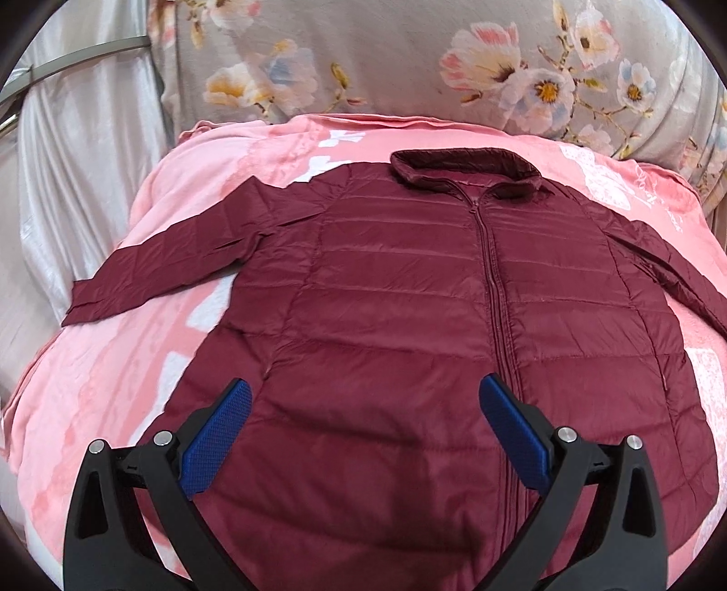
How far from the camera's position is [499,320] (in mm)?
207

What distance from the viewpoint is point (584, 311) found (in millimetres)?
193

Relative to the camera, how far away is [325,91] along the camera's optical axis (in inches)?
20.43

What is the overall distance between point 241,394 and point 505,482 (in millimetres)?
143

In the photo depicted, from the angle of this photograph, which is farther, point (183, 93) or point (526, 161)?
point (183, 93)

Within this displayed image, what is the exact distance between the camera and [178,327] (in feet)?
0.814

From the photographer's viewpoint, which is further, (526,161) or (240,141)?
(240,141)

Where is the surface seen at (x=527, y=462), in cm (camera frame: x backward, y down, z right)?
(-6.4, 5.2, 5.1)

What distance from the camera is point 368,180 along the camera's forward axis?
0.394 metres

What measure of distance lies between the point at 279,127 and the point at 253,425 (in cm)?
63.1

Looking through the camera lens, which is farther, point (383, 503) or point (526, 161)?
point (526, 161)

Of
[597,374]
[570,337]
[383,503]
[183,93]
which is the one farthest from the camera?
[183,93]

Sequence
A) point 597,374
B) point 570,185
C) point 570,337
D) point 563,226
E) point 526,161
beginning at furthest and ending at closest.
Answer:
point 570,185 > point 526,161 > point 563,226 > point 570,337 > point 597,374

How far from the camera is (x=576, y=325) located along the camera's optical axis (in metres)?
0.185

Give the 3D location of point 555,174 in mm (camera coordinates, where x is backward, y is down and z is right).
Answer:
(-416, -235, 376)

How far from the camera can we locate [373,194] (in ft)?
1.199

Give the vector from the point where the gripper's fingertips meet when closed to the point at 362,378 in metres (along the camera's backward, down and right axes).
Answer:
(-0.048, 0.020, 0.000)

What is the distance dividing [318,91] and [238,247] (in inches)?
18.59

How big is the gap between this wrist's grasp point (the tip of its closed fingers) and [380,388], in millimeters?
50

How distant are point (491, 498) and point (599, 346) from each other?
153 mm

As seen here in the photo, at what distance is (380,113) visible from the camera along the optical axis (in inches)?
21.98

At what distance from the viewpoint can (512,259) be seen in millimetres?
256

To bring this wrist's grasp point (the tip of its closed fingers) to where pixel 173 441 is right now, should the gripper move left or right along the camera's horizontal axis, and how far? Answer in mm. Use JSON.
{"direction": "left", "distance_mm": 56}

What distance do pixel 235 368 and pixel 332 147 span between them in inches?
19.25

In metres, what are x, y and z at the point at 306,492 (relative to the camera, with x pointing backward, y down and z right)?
(-0.124, 0.109, -0.032)

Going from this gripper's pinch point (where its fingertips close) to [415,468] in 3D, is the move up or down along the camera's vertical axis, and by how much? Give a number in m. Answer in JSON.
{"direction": "down", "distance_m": 0.060}

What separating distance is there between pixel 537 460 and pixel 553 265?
0.246 meters
